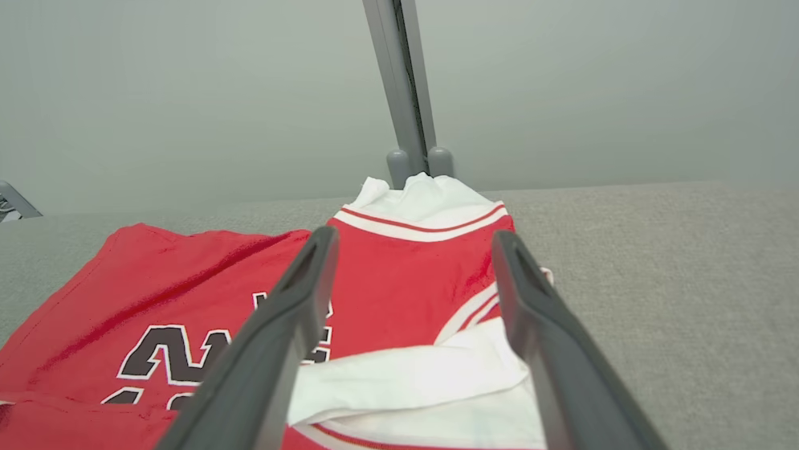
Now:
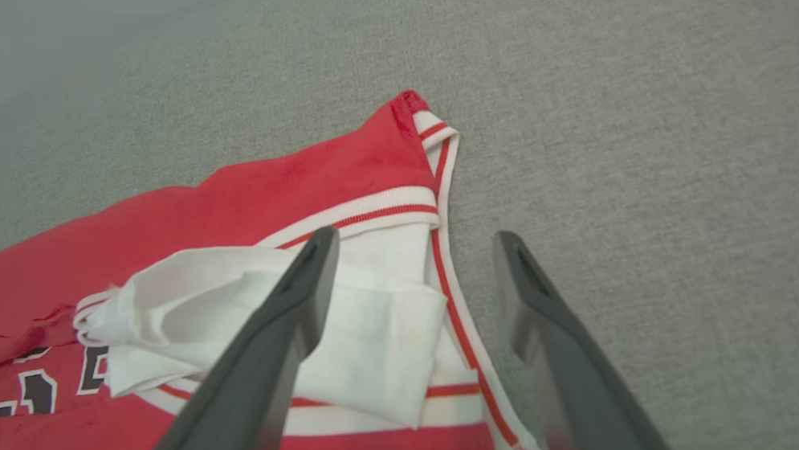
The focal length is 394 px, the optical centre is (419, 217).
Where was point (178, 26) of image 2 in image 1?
[324, 213]
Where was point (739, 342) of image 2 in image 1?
out of view
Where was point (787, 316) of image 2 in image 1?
out of view
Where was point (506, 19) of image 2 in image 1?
[641, 337]
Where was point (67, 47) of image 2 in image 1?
[201, 161]
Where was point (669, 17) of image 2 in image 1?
out of view
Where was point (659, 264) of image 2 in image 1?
out of view
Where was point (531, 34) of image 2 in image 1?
[666, 364]
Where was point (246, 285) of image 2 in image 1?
out of view
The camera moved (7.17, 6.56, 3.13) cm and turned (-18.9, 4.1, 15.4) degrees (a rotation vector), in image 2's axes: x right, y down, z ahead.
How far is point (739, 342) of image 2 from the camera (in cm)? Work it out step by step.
In image 1: out of view, so can't triangulate
Estimated depth ≈ 13.1 cm
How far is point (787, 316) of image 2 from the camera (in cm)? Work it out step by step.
In image 1: out of view, so can't triangulate
Estimated depth ≈ 13.0 cm
